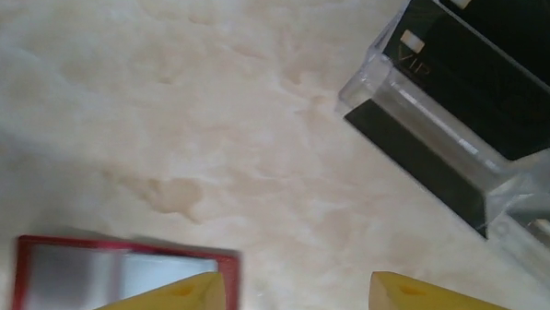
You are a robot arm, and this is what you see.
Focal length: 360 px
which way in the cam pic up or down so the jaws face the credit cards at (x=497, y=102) up
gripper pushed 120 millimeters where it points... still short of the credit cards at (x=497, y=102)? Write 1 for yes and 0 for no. 0
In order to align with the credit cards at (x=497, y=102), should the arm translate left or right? right
